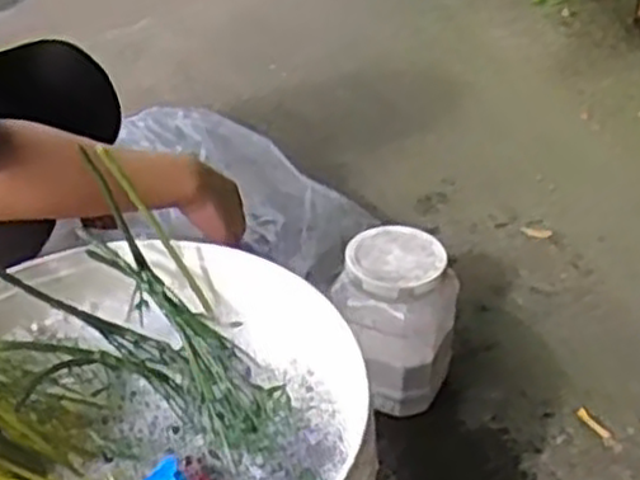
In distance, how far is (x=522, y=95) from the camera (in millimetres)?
1620

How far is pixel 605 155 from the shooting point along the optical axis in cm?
142.8

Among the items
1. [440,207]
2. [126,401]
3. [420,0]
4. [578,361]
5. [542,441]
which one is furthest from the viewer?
[420,0]

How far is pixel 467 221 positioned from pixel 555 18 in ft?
2.57

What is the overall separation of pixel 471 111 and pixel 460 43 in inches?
11.75

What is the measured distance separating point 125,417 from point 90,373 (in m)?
0.04

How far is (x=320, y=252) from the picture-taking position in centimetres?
108.1

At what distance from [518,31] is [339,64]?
0.39 metres

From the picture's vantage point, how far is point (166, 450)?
0.56m

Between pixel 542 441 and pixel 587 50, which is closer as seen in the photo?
pixel 542 441

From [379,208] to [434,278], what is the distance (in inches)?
17.22

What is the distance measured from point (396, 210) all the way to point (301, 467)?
806 mm

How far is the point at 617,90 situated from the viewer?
158.7 centimetres

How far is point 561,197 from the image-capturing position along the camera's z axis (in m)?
1.34

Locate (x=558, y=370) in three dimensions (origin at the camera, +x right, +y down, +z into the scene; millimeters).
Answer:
(270, 148, 1031)

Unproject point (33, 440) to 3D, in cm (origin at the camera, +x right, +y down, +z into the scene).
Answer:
(-16.6, 11.6, 51.2)

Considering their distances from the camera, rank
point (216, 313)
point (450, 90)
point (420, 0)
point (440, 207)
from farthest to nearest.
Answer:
point (420, 0), point (450, 90), point (440, 207), point (216, 313)

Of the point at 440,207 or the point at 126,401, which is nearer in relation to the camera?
the point at 126,401

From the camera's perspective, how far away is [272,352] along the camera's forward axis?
632 mm

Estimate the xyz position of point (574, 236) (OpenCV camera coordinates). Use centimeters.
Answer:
(35.8, -0.4, 127.7)

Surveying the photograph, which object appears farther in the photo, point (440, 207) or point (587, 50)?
point (587, 50)

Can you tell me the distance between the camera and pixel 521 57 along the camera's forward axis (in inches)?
68.71

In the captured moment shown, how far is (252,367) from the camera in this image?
0.61 meters
